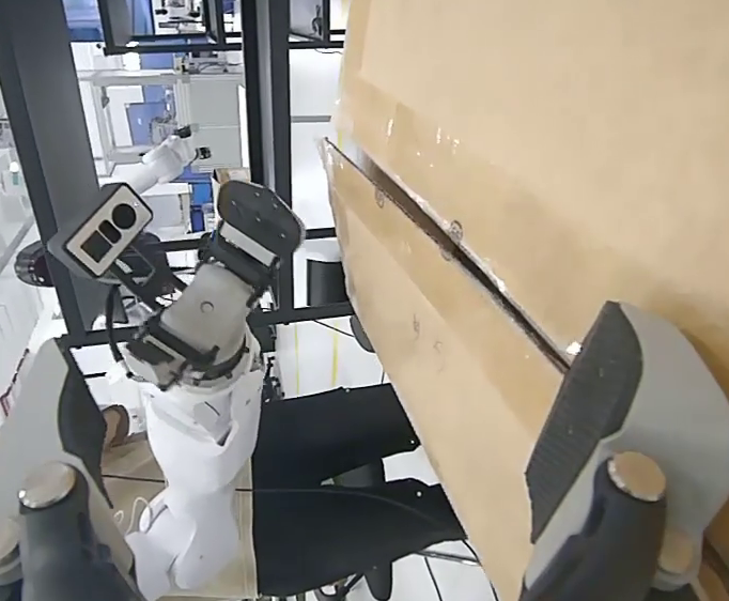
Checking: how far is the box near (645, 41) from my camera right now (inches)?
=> approximately 3.7 inches
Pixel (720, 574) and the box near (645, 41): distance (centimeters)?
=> approximately 9.7 centimeters
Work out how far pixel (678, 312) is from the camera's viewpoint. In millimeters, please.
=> approximately 94 millimeters
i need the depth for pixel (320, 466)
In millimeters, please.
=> approximately 946 millimeters
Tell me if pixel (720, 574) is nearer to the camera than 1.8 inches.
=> no
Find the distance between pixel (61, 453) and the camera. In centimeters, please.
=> approximately 8.1 centimeters
